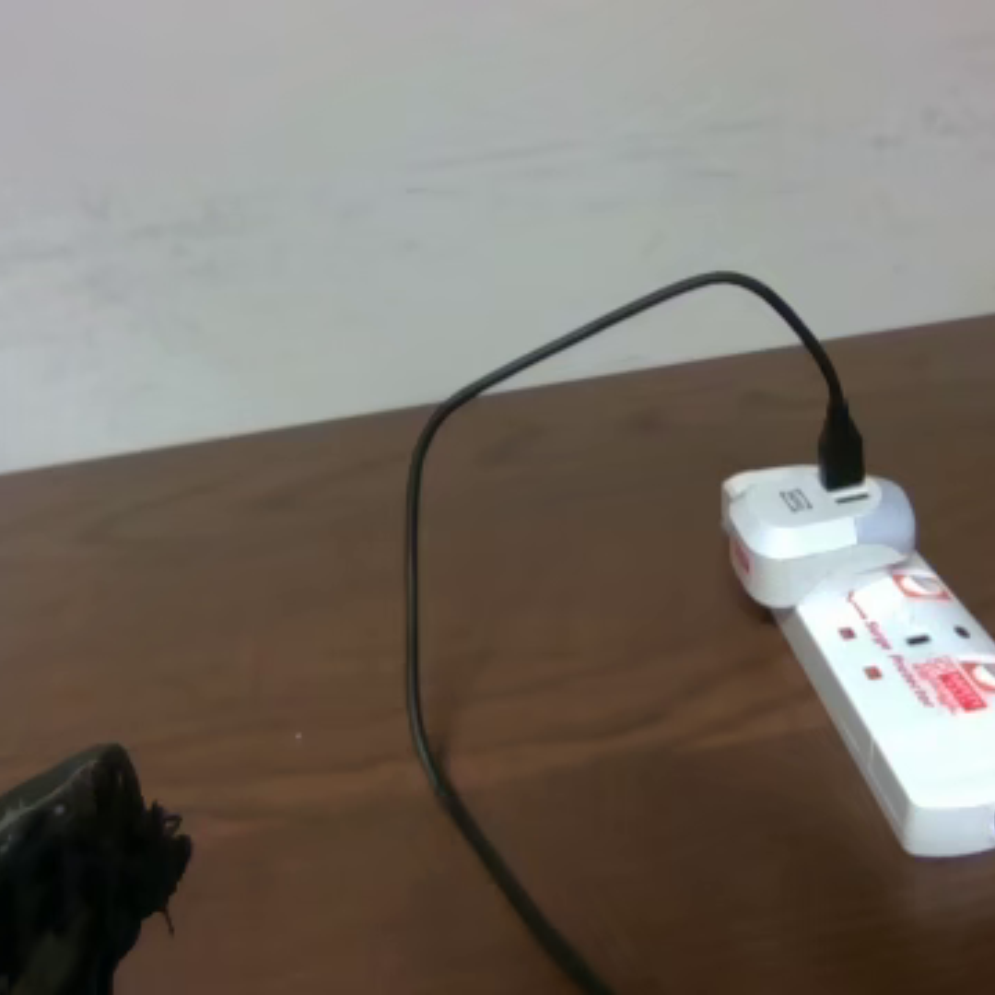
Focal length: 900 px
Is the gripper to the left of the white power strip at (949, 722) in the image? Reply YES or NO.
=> YES
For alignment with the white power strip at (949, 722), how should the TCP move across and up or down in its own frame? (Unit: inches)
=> 4.7 in to the right / 4.6 in down
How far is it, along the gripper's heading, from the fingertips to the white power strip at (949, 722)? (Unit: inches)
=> 6.3 in
